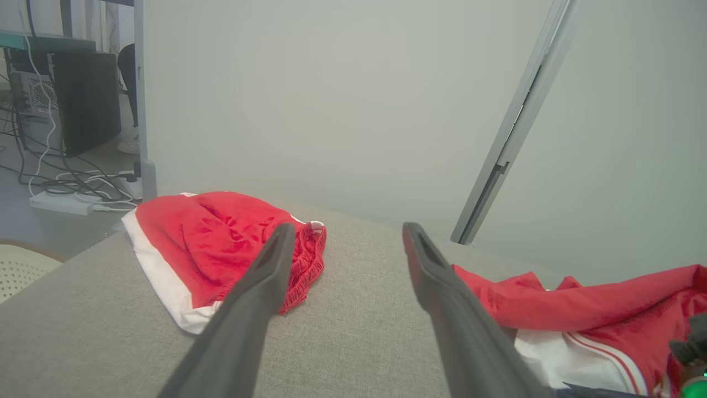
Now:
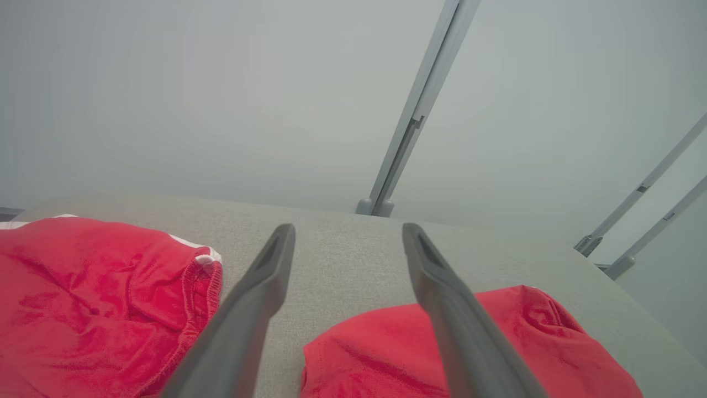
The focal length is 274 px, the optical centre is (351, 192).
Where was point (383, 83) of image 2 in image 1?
[468, 130]
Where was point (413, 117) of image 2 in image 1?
[498, 163]
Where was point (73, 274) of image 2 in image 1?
[231, 218]
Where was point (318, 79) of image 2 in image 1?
[410, 126]
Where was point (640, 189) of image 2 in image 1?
out of view
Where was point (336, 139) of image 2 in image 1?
[421, 178]
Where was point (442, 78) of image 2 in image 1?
[527, 126]
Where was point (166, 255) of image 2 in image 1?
[287, 223]
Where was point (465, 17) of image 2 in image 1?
[547, 73]
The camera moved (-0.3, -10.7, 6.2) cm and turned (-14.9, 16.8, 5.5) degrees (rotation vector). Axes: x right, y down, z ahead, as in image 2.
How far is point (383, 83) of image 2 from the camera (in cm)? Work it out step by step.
Same point in image 1: (468, 130)
Lens distortion: small
With the camera's turn undone = (468, 130) rotated by (14.9, -16.8, -5.5) degrees = (378, 49)
Disparity in y = 49 - 83 = -34 px
Pixels from centre = 49 - 192 = -143 px
Depth = (focal length * move down - pixels from centre * move ahead) / disparity = (274 * (-10.7) - (-143) * 6.2) / (-34) = (-2931.8 - (-886.6)) / (-34) = -2045.2 / (-34) = 60.2 cm
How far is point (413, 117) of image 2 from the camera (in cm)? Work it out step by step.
Same point in image 1: (498, 163)
Lens distortion: small
With the camera's turn undone = (498, 163) rotated by (14.9, -16.8, -5.5) degrees = (406, 84)
Disparity in y = 84 - 117 = -33 px
Pixels from centre = 84 - 192 = -108 px
Depth = (focal length * move down - pixels from centre * move ahead) / disparity = (274 * (-10.7) - (-108) * 6.2) / (-33) = (-2931.8 - (-669.6)) / (-33) = -2262.2 / (-33) = 68.6 cm
